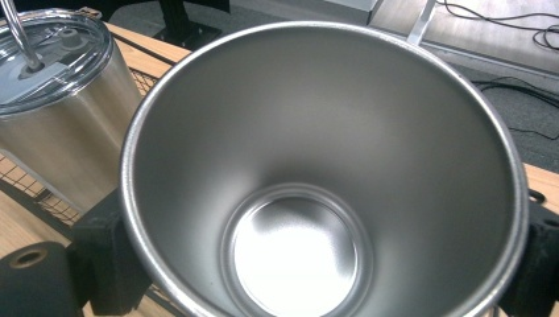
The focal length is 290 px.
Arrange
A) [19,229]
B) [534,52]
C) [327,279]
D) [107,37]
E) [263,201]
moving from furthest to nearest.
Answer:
[534,52] → [19,229] → [107,37] → [263,201] → [327,279]

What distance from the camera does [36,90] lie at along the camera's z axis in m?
0.141

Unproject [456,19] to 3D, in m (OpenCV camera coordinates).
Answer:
(1.024, -0.800, 1.638)

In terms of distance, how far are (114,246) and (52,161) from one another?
0.442 feet

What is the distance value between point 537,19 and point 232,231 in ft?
7.374

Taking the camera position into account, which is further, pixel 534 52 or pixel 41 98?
pixel 534 52

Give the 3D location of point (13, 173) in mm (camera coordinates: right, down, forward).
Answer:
(-286, 17, 307)

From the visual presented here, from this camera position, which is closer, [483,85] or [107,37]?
[107,37]

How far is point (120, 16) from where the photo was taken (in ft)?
5.552

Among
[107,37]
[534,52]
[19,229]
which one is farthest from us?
[534,52]

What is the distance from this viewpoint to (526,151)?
1117mm

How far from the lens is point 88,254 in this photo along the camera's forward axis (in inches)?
2.51

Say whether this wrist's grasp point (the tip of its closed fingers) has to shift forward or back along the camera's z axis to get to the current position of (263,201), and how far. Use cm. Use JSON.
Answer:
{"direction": "forward", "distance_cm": 2.1}

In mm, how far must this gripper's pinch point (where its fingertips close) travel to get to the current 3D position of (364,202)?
30

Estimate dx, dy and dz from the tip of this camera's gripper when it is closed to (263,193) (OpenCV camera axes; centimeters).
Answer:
(-1.6, 1.0, 1.9)

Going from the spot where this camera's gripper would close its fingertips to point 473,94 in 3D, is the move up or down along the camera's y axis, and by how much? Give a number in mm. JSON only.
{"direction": "up", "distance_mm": 24}

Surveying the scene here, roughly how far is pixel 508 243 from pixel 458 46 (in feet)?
5.876

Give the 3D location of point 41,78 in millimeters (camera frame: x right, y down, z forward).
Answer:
(-122, -41, 146)

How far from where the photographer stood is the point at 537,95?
1.286m

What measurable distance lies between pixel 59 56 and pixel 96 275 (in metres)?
0.147

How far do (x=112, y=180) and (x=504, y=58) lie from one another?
1.830 meters

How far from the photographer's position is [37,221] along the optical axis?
27.5 centimetres

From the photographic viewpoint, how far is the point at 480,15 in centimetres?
164.8

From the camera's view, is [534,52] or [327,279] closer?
[327,279]

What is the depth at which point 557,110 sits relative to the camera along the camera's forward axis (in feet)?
4.048

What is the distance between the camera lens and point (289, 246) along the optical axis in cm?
12.1

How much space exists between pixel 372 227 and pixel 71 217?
0.290m
